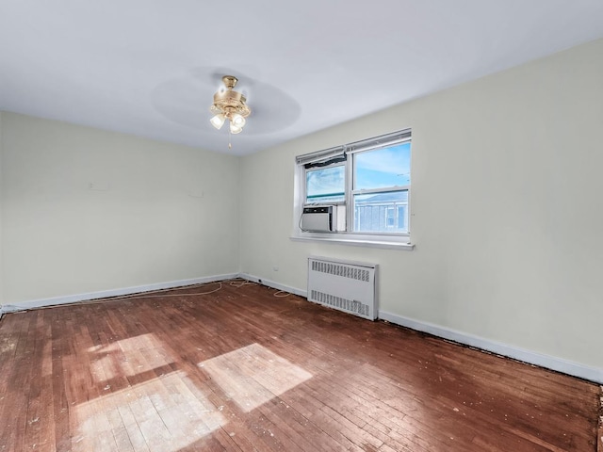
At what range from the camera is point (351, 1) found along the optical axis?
5.14 feet

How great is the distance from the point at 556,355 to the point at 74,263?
17.2 ft

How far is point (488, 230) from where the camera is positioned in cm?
236

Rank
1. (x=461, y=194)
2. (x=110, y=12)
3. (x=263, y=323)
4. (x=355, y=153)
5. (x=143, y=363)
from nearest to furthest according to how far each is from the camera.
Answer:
1. (x=110, y=12)
2. (x=143, y=363)
3. (x=461, y=194)
4. (x=263, y=323)
5. (x=355, y=153)

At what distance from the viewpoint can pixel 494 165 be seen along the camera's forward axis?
234 centimetres

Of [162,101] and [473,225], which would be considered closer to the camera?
[473,225]

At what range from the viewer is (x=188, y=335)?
8.80ft

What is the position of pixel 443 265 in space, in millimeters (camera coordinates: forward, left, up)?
(2627, -1376, -379)

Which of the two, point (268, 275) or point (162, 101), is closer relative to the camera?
point (162, 101)

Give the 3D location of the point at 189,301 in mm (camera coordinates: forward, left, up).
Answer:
(3762, 1551, -1054)

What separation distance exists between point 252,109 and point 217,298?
2.61 m

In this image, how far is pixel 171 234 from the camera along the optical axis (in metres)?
4.48

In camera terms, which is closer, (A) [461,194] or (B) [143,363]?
(B) [143,363]

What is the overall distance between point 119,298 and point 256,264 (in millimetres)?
2111

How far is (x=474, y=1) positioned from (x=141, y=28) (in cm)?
208

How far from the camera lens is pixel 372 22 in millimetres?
1734

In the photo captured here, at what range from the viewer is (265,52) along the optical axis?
204cm

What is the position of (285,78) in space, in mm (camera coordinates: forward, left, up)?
(2412, 139, 1314)

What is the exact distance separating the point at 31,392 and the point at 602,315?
389cm

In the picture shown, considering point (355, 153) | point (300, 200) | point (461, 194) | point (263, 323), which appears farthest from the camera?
point (300, 200)

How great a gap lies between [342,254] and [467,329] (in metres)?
1.56

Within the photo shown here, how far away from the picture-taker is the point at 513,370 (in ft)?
6.75

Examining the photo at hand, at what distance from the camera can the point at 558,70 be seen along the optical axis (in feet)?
6.70
